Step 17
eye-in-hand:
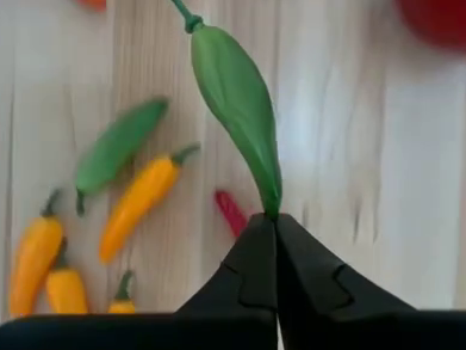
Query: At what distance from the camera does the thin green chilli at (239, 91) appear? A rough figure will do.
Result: 4 inches
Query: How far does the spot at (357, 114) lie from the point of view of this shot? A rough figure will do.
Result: 7 inches
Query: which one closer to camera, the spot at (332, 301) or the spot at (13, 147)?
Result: The spot at (332, 301)
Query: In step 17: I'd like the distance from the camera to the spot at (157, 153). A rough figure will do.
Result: 7 inches
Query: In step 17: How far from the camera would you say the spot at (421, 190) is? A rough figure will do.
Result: 8 inches
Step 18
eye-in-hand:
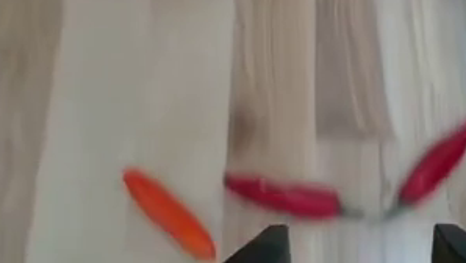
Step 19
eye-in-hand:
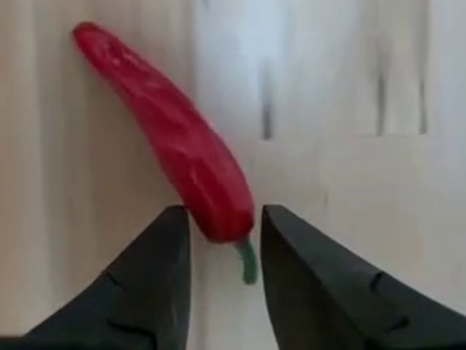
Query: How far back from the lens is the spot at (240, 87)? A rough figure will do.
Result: 5 inches
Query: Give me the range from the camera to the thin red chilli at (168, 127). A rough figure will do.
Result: 4 inches
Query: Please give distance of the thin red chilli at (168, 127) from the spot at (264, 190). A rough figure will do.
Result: 1 inch
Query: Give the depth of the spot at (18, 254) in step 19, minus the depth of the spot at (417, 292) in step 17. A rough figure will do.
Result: -3 inches
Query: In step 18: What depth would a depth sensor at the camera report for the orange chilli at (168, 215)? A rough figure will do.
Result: 9 inches
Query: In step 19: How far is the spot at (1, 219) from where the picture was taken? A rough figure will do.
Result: 4 inches
